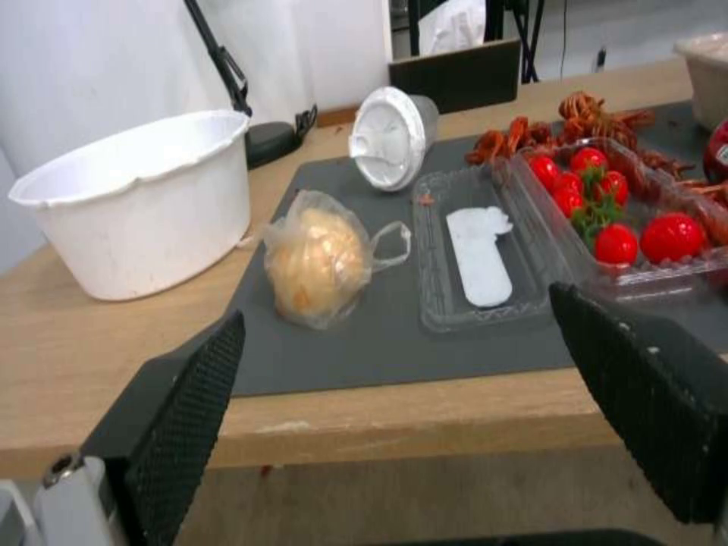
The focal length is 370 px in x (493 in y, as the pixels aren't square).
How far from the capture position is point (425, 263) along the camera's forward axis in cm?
32.0

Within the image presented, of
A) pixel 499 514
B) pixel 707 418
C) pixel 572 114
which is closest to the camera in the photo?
pixel 707 418

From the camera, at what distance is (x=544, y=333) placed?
9.72 inches

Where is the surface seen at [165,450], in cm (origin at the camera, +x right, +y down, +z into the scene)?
(-4.1, 2.7, 7.7)

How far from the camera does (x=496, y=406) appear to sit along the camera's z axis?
21.5 cm

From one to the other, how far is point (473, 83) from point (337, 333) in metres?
0.53

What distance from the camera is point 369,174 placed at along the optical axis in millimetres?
445

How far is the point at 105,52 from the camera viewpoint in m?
0.78

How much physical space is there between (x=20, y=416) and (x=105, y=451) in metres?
0.30

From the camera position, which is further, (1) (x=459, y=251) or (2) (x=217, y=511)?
(2) (x=217, y=511)

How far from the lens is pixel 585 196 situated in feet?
1.09

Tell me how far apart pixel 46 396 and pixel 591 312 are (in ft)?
1.22

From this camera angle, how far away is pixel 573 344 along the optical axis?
109 millimetres

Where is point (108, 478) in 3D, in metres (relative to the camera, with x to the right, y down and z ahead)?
(-0.046, 0.027, 0.066)

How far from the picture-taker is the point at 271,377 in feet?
0.86

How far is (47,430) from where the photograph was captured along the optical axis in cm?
26.3

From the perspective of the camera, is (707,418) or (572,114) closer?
(707,418)

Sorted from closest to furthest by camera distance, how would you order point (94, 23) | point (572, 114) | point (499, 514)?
point (572, 114)
point (94, 23)
point (499, 514)

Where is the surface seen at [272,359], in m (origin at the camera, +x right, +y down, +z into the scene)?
(-0.068, 0.045, 0.275)

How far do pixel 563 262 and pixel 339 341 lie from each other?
0.547 feet

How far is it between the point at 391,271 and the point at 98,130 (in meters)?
0.87

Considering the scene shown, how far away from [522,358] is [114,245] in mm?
351
